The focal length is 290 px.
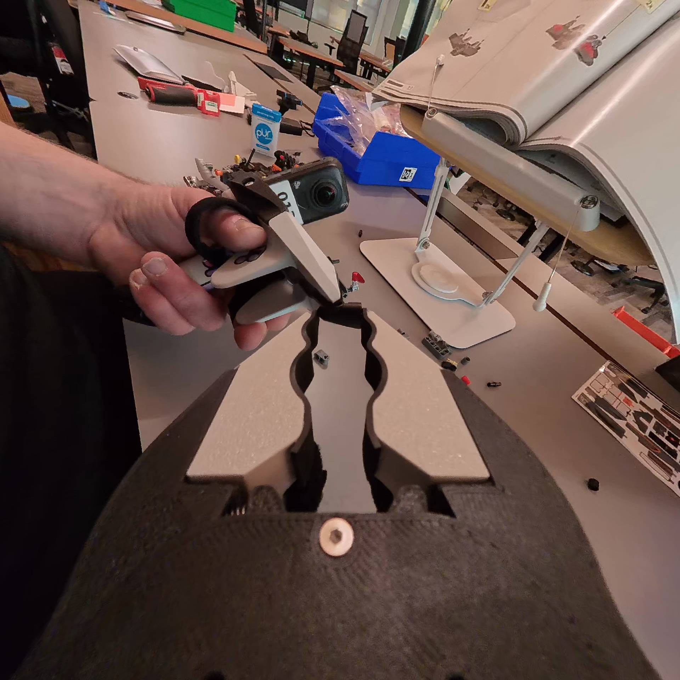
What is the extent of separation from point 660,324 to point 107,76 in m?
3.987

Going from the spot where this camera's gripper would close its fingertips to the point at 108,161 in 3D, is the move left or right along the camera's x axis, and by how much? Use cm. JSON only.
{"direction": "left", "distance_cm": 32.1}

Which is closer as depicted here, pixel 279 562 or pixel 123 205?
pixel 279 562

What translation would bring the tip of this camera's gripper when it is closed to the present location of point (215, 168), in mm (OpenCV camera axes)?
(-209, -272, 324)

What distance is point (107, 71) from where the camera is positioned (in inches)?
25.30

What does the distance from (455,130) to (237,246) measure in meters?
0.276

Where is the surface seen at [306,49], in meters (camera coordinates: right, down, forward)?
(-0.406, -3.484, 3.424)

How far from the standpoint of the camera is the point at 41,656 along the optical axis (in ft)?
0.132

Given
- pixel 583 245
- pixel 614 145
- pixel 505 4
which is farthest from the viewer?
pixel 505 4

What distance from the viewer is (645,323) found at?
2.556 metres

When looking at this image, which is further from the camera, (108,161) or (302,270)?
(108,161)

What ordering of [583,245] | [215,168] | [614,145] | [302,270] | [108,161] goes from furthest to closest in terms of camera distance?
1. [215,168]
2. [108,161]
3. [583,245]
4. [614,145]
5. [302,270]

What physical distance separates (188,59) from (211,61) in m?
0.110

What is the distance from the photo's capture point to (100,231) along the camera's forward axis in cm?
19.8

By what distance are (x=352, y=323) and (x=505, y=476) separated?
0.093 metres

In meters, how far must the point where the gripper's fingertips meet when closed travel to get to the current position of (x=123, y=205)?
0.172

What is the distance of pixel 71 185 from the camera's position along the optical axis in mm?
195

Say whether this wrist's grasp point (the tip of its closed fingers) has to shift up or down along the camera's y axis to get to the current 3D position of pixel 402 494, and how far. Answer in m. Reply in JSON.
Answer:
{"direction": "down", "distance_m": 0.047}

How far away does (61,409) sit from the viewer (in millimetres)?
162

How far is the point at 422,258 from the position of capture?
0.458m

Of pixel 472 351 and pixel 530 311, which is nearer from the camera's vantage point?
pixel 472 351

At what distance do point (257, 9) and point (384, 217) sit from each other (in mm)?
5207

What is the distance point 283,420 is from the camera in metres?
0.075

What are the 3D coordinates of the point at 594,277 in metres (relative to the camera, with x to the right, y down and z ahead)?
(2.657, -0.654, 2.983)

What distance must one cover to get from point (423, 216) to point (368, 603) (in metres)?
0.653

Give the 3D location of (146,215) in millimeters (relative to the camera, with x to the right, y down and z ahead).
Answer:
(-128, -82, 189)

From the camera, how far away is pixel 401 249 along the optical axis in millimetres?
466
